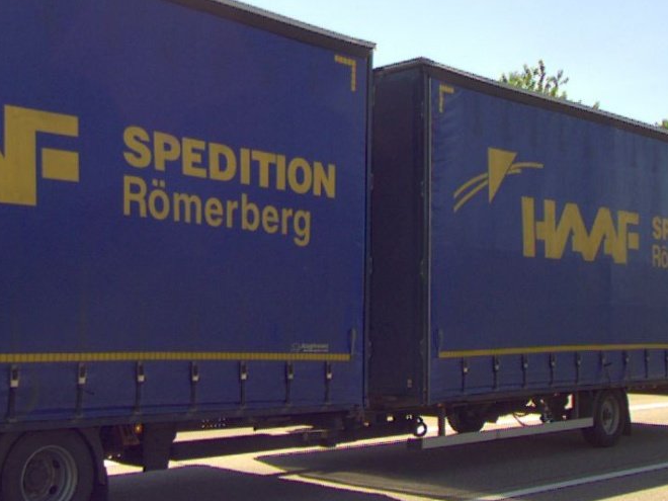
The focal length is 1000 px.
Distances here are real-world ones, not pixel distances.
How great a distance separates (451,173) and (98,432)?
186 inches

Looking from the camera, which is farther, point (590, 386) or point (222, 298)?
point (590, 386)

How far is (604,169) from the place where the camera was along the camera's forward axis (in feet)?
41.7

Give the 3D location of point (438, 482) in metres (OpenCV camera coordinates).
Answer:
(0.94, 2.06, 9.37)

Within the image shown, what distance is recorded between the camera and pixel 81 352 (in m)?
6.80

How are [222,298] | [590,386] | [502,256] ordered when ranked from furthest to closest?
1. [590,386]
2. [502,256]
3. [222,298]

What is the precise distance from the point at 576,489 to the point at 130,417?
4175 millimetres

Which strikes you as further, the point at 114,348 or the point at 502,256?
the point at 502,256

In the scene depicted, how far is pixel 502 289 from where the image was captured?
430 inches

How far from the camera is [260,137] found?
27.3ft

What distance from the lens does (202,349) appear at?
7.68 meters

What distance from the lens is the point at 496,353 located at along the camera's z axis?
10.8 meters

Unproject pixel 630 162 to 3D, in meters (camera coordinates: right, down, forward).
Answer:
(3.58, -1.02, 13.14)

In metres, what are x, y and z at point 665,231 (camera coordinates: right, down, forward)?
(4.23, -0.22, 13.84)

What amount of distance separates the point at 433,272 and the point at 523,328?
1.60 metres

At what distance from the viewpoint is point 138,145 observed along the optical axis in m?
7.32

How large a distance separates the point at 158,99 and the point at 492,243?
4.57m

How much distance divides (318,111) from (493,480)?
3.69 meters

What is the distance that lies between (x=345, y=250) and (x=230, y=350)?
1.64m

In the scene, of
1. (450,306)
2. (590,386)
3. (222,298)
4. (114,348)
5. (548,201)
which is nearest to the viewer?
(114,348)

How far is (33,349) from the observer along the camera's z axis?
6.50m

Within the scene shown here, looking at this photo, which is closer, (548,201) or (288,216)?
(288,216)

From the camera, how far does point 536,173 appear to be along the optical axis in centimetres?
1157
